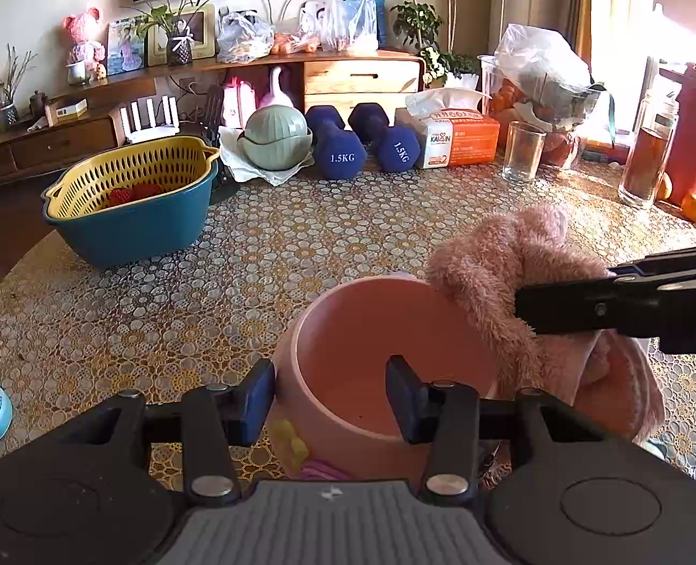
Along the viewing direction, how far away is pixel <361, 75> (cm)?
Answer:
155.2 cm, roughly.
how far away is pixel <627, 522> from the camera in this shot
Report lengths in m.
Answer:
0.043 m from the camera.
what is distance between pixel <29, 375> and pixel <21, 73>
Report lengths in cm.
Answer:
218.7 cm or so.
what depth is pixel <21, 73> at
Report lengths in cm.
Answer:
It's 136.5 cm away.
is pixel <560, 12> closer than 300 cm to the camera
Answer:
Yep
